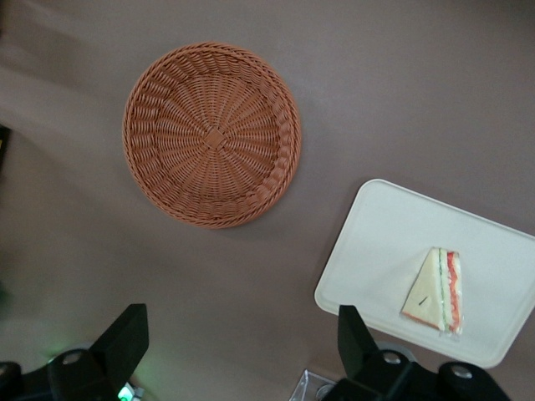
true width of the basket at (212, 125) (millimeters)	291
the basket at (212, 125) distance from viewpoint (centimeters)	54.7
